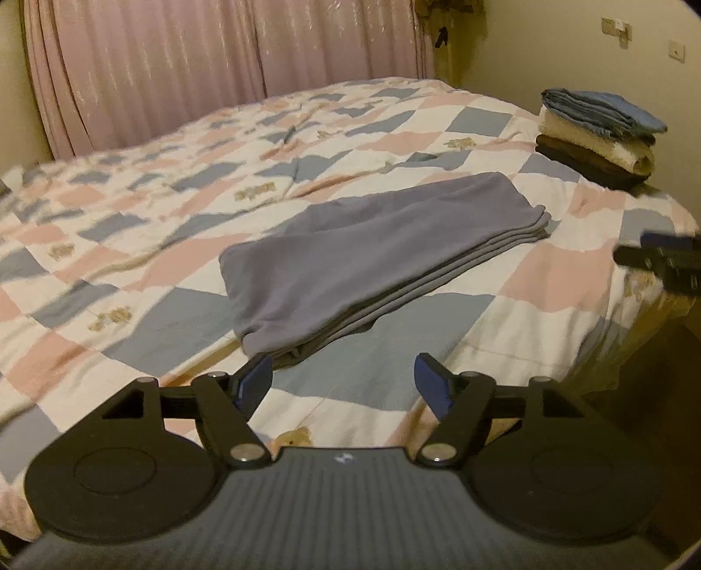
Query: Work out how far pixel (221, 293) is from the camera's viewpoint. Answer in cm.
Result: 36.6 cm.
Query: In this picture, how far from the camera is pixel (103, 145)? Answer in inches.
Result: 60.2 in.
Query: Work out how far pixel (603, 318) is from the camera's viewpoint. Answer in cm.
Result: 27.7 cm.
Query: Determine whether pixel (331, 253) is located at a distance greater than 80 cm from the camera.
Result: No.
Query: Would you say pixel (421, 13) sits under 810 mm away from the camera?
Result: No.
